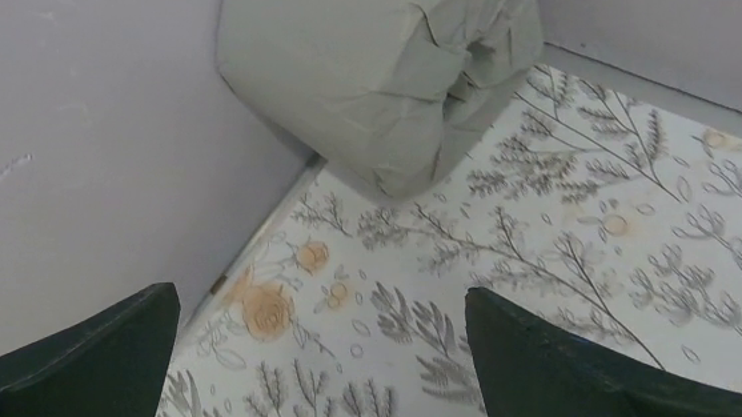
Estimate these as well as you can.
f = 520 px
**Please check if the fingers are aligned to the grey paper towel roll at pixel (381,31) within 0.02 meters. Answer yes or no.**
No.

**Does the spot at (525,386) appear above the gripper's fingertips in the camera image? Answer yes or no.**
No.

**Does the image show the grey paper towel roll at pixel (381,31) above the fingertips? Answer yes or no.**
Yes.

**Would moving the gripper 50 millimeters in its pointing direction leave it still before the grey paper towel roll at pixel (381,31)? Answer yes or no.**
Yes.

